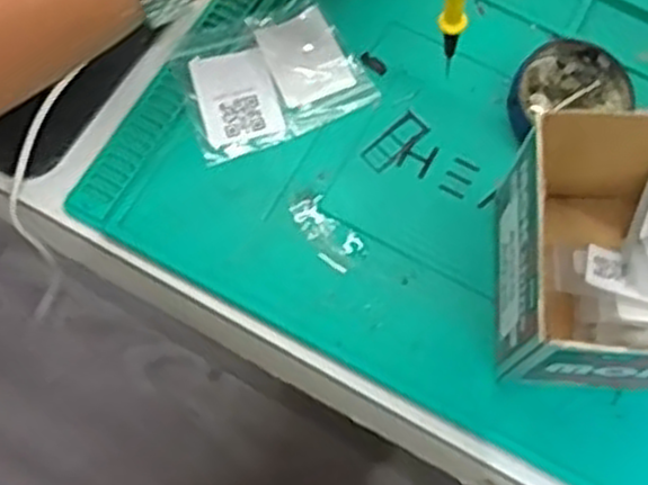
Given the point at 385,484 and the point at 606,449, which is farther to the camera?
the point at 385,484

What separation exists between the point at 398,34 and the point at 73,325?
850mm

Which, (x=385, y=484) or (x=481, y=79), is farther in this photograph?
(x=385, y=484)

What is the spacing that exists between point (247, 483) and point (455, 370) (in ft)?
2.61

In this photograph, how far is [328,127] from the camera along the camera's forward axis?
44.8cm

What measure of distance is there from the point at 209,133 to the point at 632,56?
233 mm

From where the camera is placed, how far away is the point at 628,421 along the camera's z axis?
0.40 m

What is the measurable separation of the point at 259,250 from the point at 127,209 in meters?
0.07

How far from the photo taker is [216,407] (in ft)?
3.82

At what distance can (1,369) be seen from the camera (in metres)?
1.20

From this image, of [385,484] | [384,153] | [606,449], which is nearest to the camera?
[606,449]

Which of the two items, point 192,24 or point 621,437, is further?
point 192,24

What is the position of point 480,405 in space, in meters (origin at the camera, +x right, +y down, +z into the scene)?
(0.073, 0.074, 0.402)

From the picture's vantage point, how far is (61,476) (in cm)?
114.0

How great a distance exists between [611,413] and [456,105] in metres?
0.17

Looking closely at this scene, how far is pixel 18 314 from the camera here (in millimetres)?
1221

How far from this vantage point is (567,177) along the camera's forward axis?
0.40 metres

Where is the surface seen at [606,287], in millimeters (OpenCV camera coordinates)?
(129, 20, 389)

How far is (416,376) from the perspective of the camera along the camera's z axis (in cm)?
40.9

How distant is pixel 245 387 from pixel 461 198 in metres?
0.79

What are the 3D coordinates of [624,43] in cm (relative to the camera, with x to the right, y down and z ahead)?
(16.7, -11.0, 46.6)

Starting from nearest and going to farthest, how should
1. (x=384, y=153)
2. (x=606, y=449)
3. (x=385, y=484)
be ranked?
(x=606, y=449)
(x=384, y=153)
(x=385, y=484)

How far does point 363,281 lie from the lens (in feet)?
1.39
